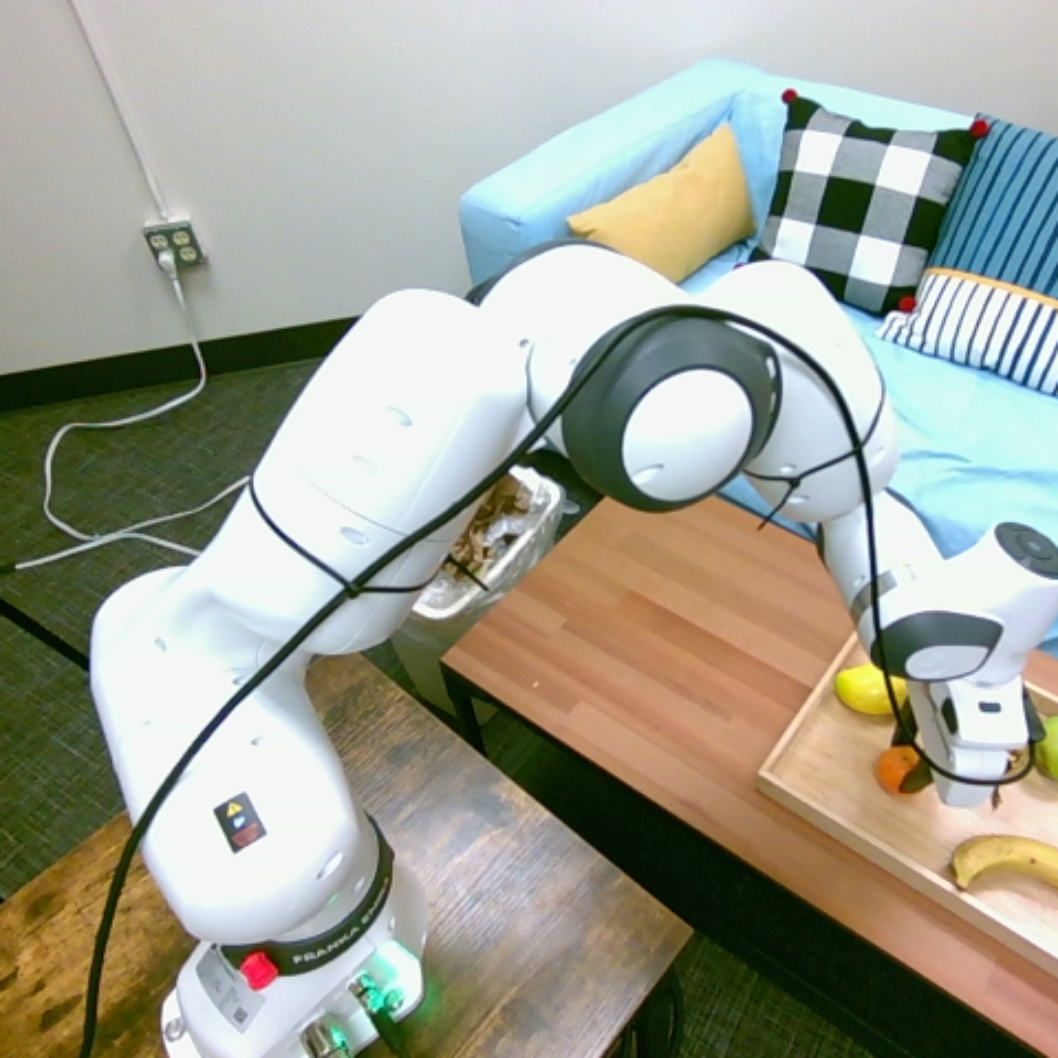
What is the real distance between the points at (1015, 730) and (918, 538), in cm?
19.4
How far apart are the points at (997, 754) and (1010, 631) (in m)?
0.138
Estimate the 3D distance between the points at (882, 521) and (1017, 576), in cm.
21.5
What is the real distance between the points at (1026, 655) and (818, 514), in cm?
35.3
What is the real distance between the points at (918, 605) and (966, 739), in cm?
15.6
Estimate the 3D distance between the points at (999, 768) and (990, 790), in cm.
3.2
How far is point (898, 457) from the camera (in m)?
0.563
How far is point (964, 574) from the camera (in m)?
0.740
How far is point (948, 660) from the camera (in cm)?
73.5
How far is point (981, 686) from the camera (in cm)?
81.2
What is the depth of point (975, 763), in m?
0.810
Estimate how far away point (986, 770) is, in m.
0.814
